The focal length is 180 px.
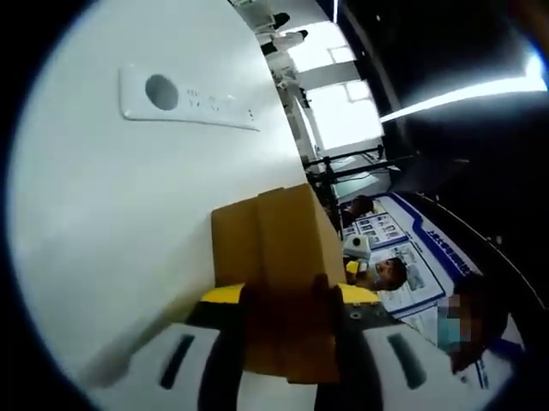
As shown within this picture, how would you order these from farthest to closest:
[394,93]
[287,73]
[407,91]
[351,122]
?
1. [351,122]
2. [287,73]
3. [394,93]
4. [407,91]

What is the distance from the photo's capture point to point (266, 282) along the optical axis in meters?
0.107

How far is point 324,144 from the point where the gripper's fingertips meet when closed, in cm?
468.3

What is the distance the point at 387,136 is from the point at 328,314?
16.703ft

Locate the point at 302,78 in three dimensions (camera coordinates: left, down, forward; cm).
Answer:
(-42.4, -337.7, 368.6)

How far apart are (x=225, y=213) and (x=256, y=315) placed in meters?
0.078

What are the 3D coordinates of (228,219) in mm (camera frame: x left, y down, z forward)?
(43, 7, 130)

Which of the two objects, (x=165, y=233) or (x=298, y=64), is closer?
(x=165, y=233)

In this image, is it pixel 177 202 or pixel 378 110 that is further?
pixel 378 110

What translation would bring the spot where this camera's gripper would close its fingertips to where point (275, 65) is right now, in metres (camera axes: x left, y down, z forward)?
(0.247, -3.673, 3.295)

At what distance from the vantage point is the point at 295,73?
3.641 meters

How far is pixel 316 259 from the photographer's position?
0.103 metres

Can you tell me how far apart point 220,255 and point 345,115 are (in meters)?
4.865

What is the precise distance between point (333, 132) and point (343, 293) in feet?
15.558

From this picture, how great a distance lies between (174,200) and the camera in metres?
0.111

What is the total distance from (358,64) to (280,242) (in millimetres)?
5365

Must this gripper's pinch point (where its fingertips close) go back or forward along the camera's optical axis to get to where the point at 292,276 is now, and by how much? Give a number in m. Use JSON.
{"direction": "back", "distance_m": 0.021}

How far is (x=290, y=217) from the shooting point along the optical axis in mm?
112

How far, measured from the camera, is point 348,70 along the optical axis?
136.42 inches

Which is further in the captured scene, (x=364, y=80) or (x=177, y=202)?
(x=364, y=80)

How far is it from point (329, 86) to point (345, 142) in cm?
158.9

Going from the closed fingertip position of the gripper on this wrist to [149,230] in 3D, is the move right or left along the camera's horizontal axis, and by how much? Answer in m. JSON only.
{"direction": "left", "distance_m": 0.080}

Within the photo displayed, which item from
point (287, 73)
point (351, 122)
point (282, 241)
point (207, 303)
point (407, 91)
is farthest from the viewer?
point (351, 122)

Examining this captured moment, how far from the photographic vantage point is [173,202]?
0.110 m

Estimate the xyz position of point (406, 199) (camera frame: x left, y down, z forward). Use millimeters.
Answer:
(-3050, -286, 3826)

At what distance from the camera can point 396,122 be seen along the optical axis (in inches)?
130.51

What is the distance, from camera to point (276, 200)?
0.118 meters
